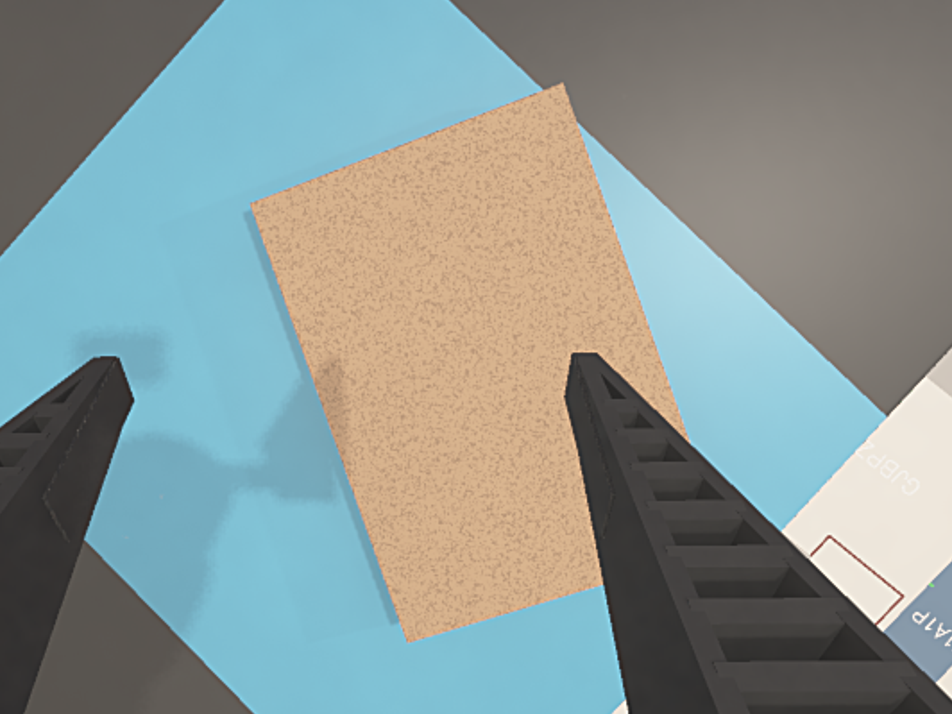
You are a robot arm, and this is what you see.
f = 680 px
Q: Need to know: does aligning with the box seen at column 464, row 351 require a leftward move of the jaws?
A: no
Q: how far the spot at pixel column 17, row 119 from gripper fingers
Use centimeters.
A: 33.0 cm
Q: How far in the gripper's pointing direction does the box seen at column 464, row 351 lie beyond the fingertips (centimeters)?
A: 14.6 cm
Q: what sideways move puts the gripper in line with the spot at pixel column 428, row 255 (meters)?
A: right by 0.021 m
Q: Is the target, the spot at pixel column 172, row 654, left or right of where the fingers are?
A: left
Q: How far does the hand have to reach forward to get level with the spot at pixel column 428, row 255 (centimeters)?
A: 17.4 cm
